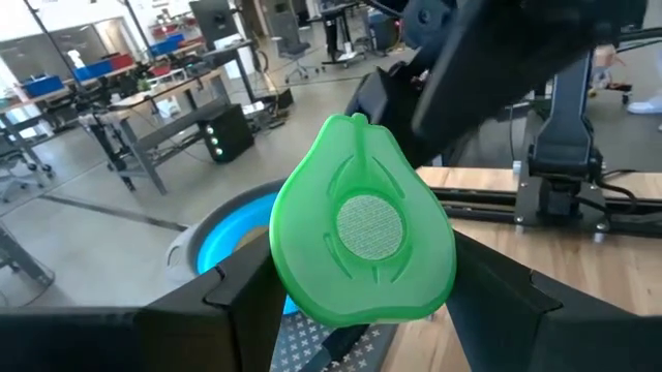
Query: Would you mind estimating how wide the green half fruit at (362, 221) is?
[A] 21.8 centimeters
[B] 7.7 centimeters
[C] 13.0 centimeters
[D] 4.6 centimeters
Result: [D]
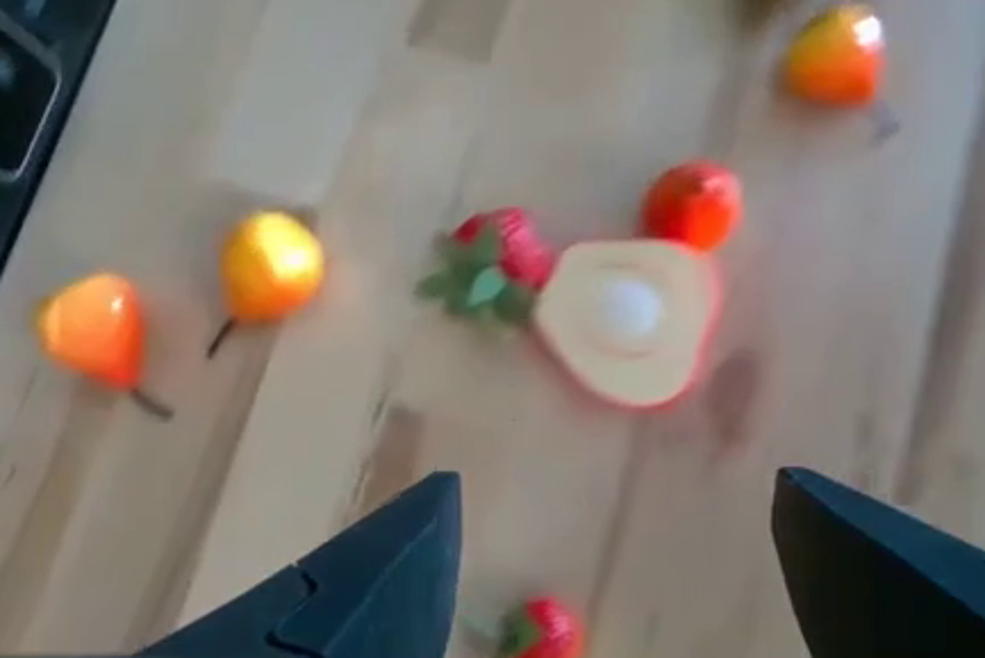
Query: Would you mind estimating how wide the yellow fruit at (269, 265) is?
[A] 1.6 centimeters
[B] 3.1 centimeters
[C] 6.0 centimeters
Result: [B]
